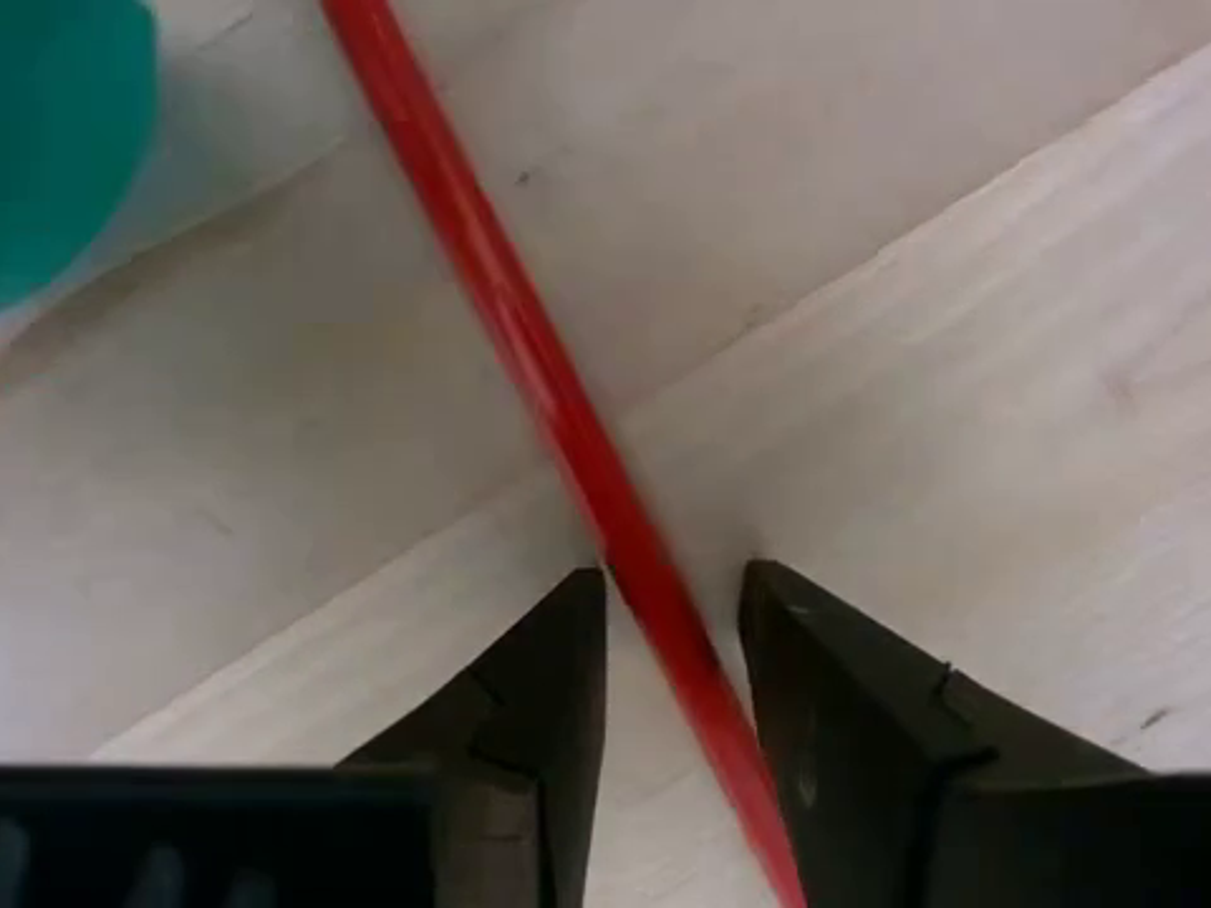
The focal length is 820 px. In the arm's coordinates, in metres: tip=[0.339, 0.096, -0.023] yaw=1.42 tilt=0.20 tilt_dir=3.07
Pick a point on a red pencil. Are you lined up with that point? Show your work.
Red pencil: at (637, 561)
Going straight down, the gripper lands at: (658, 605)
Gap right in the image ≈ -0.004 m
Gap up in the image ≈ 0.011 m
Image right, in the arm's axes = (cos(yaw), sin(yaw)) = (cos(1.42), sin(1.42)) = (0.150, 0.989)
Image up, in the arm's axes = (-sin(yaw), cos(yaw)) = (-0.989, 0.150)
Move = gap right × image right + gap up × image up = -0.004 × (0.150, 0.989) + 0.011 × (-0.989, 0.150) = (-0.011, -0.002) m
Goal = tip + move = (0.339, 0.096) + (-0.011, -0.002) = (0.328, 0.094) m
Length of the move = √((-0.011)² + (-0.002)²) = 0.011 m
Lined up (within 0.02 m)? 0.011 < 0.02, so yes
